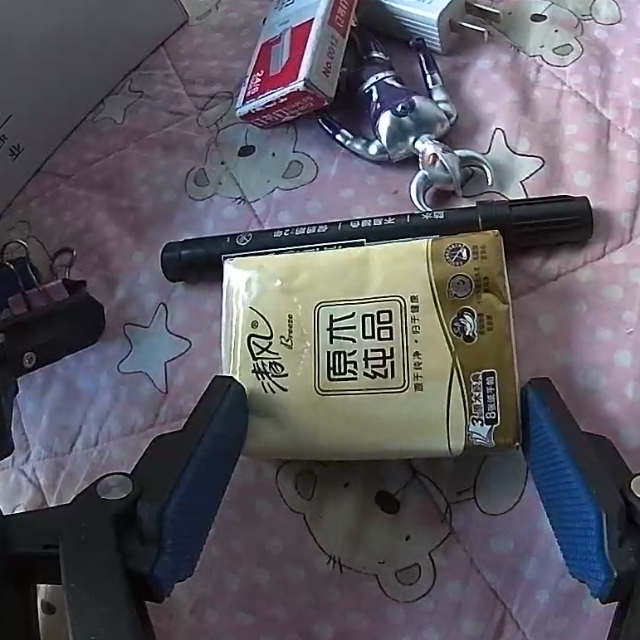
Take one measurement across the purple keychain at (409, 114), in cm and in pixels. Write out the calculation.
True span ≈ 4.0 cm
Edges: (345, 148), (448, 95)
Apparent span = sqrt((448 - 345)^2 + (148 - 95)^2) = 116 px
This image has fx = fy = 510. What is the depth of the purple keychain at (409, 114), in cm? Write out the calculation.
Depth = focal length * true span / apparent span = 510 * 4.0 / 116 = 17.6 cm
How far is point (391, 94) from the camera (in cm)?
16.4
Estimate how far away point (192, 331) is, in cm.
15.5
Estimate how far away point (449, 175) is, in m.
0.16
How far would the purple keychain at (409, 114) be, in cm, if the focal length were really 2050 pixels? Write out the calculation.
Depth = focal length * true span / apparent span = 2050 * 4.0 / 116 = 70.7 cm
